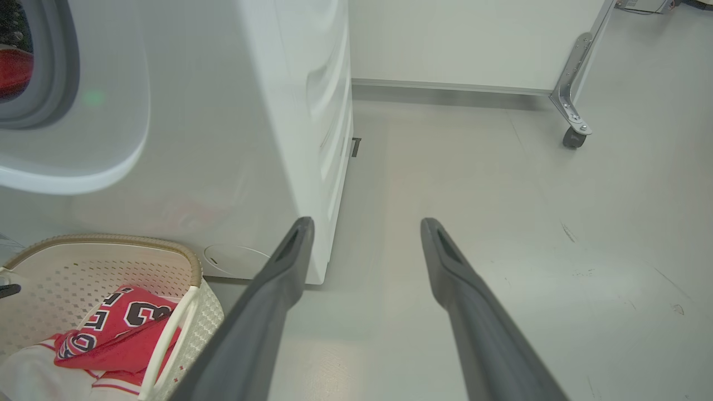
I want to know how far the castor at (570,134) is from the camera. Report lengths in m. 0.696 m.
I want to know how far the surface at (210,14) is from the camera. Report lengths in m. 0.164 m.
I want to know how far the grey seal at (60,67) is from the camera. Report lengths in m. 0.212 m.
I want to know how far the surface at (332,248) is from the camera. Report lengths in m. 0.529 m.
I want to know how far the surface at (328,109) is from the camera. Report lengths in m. 0.411 m.
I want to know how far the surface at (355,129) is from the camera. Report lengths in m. 0.787 m.
